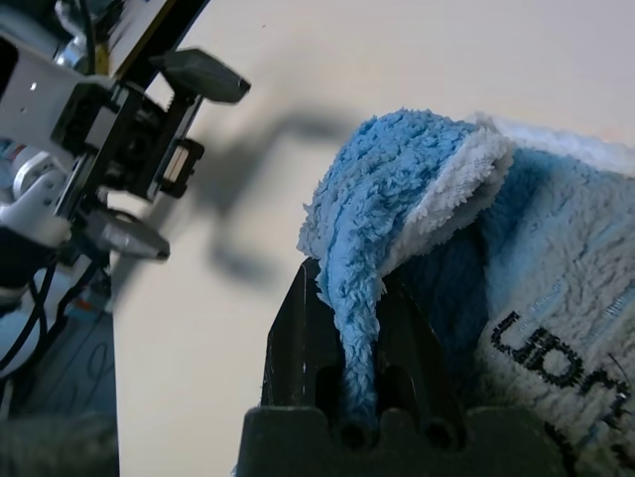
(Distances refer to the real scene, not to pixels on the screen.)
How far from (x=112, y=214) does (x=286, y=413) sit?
169 mm

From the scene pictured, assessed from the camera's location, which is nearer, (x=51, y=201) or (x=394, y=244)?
(x=394, y=244)

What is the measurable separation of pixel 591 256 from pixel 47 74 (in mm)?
240

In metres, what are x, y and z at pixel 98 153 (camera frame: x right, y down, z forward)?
(-0.111, -0.044, 0.202)

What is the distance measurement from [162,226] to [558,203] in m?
0.286

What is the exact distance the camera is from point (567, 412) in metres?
0.088

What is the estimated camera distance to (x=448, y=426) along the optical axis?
0.219 ft

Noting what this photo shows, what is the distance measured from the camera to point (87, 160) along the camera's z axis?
7.85 inches

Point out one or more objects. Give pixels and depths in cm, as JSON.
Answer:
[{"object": "rag", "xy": [378, 257], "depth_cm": 10.0}]

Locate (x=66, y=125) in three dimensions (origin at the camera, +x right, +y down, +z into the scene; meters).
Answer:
(-0.127, -0.058, 0.200)

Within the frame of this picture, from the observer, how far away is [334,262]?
99 millimetres

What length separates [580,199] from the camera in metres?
0.101

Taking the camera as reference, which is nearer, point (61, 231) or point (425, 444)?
point (425, 444)

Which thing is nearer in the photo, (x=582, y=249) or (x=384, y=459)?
(x=384, y=459)

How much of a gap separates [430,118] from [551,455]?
0.086 metres

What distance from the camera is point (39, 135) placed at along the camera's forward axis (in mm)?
204

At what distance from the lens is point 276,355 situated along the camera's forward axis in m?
0.086

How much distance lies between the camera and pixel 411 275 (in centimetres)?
11.5
